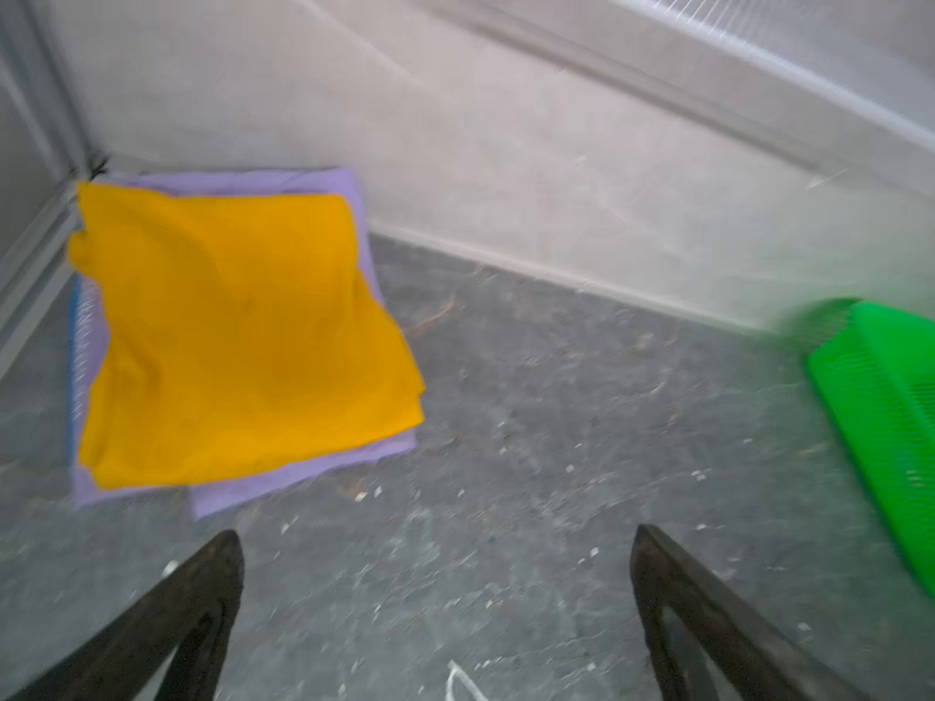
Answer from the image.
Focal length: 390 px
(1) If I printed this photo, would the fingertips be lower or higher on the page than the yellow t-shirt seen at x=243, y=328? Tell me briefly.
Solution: The fingertips are lower in the photo.
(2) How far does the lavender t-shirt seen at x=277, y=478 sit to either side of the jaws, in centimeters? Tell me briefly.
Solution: 12.4 centimetres to the left or so.
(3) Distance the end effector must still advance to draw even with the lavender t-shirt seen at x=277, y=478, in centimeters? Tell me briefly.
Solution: 15.9 centimetres.
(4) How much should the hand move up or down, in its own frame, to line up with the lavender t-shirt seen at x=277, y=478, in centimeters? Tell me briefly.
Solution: Go 13.9 centimetres down.
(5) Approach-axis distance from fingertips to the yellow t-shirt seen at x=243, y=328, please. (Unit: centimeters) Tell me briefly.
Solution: It's 19.7 centimetres.
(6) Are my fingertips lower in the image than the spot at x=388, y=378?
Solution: Yes.
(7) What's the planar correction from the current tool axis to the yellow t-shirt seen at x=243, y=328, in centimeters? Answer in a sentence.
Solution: The gripper should go 14.3 centimetres to the left and 3.8 centimetres down.
